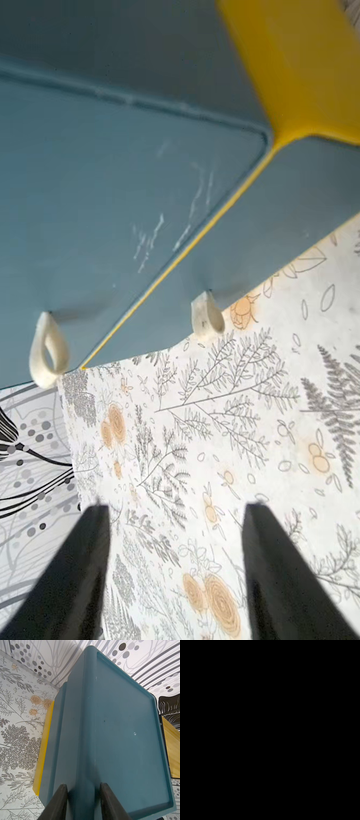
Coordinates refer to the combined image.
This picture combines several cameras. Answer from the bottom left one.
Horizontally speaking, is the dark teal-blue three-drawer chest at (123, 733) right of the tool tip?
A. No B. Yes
B. Yes
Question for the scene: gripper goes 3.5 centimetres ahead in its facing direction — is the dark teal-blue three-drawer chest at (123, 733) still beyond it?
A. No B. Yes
B. Yes
